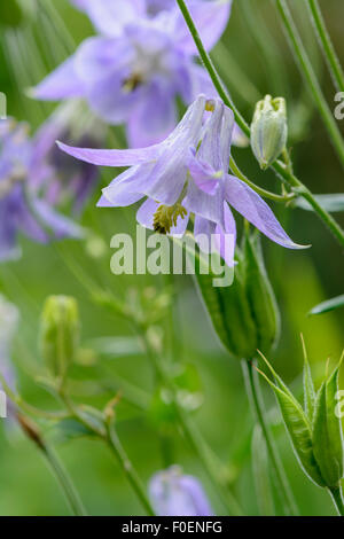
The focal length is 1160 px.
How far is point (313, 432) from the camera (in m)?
0.19
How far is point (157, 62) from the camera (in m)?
0.30
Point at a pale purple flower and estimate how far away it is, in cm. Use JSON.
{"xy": [187, 180], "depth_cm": 19.1}
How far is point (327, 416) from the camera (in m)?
0.19
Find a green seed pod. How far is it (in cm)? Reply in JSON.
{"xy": [243, 305], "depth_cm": 21.0}
